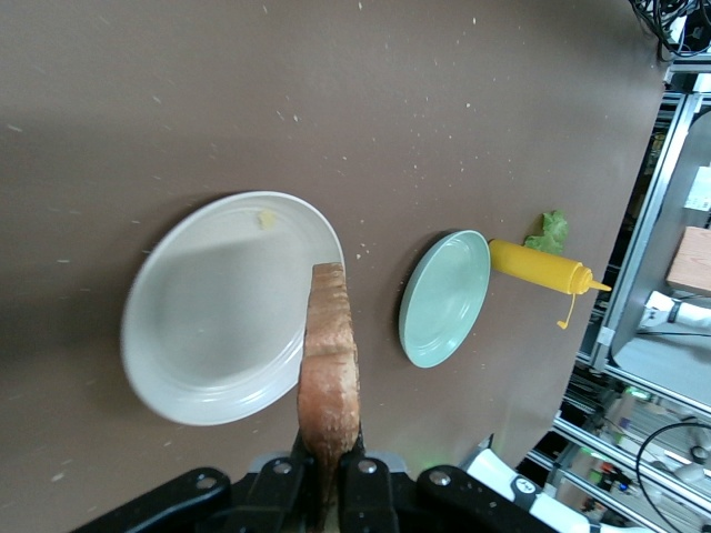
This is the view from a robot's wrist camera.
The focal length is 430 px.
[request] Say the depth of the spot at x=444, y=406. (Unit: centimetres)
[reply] Depth: 76.4 centimetres.
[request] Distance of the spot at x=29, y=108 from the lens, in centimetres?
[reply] I'd estimate 22.9 centimetres.
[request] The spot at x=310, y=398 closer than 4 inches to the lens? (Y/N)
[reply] N.
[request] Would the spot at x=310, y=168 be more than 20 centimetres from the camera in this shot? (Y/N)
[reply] Y.
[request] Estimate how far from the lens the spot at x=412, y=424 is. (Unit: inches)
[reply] Close to 27.3 inches.
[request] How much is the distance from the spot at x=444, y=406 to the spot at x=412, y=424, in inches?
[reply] Somewhere around 3.8 inches.
